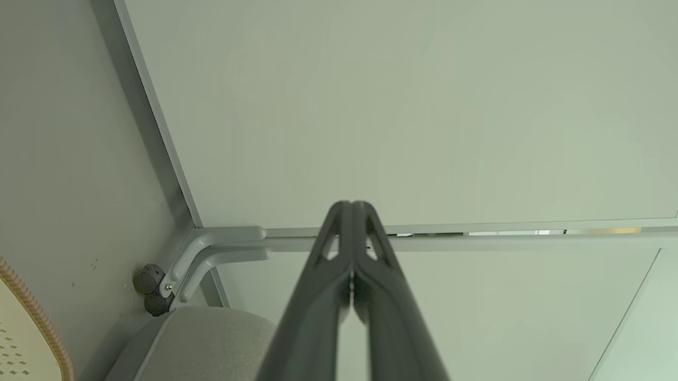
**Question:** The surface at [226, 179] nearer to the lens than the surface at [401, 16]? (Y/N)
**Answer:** N

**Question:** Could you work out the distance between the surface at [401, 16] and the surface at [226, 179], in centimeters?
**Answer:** 50.7 centimeters

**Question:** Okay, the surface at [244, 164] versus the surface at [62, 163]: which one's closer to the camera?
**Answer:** the surface at [62, 163]

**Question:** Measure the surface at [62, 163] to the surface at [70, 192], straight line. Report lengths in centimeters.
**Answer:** 5.0 centimeters

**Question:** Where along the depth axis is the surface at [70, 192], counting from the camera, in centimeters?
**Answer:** 62.2 centimeters

